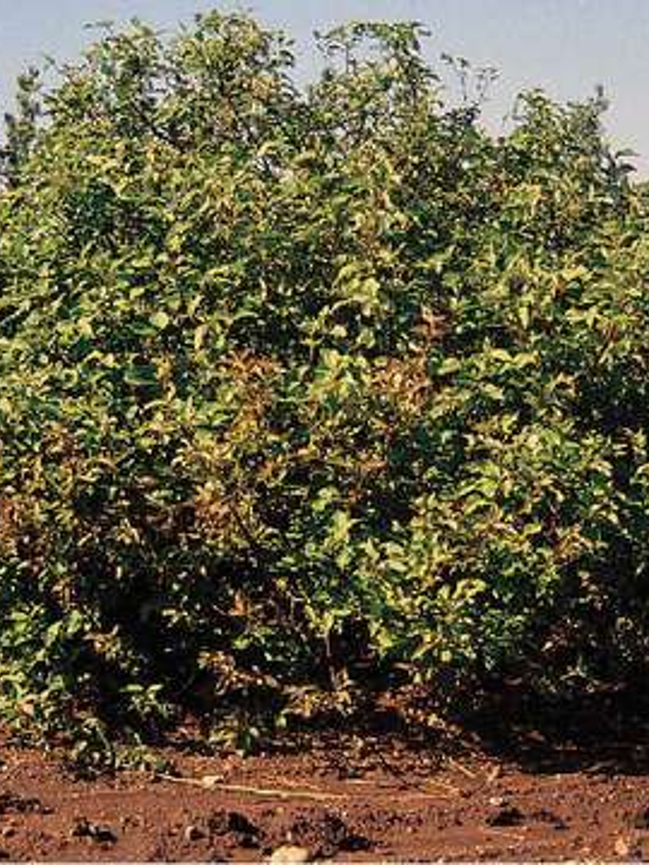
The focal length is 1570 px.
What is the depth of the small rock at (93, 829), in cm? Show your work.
Edges: (71, 826), (117, 839)
True span ≈ 12.9 cm
Span in the image = √((117 − 71)² + (839 − 826)²) = 48 px
Distance = focal length × true span ÷ span in the image = 1570 × 12.9 ÷ 48 = 421.9 cm
